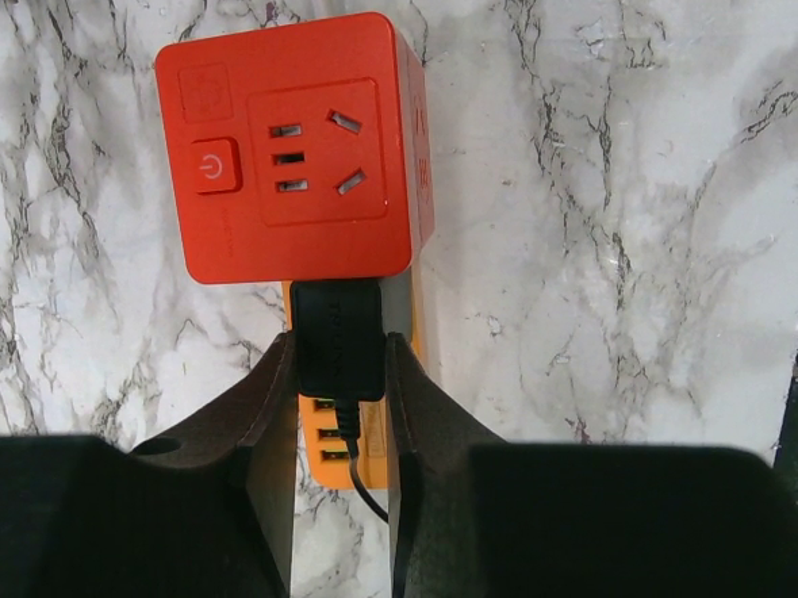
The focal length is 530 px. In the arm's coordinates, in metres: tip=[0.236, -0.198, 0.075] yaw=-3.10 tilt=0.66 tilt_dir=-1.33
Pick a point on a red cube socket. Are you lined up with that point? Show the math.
Red cube socket: at (298, 123)
Spot straight below the gripper: (345, 346)
Error right in the picture: about -0.007 m
Error up in the picture: about 0.059 m
Picture right, in the arm's axes = (cos(yaw), sin(yaw)) = (cos(-3.10), sin(-3.10)) = (-0.999, -0.042)
Picture up, in the arm's axes = (-sin(yaw), cos(yaw)) = (0.042, -0.999)
Move = error right * picture right + error up * picture up = -0.007 * (-0.999, -0.042) + 0.059 * (0.042, -0.999) = (0.009, -0.059) m
New position = tip + move = (0.236, -0.198) + (0.009, -0.059) = (0.245, -0.257) m
Distance to move = sqrt(0.009^2 + (-0.059)^2) = 0.060 m
Lined up (within 0.02 m)? 0.060 >= 0.02, so no
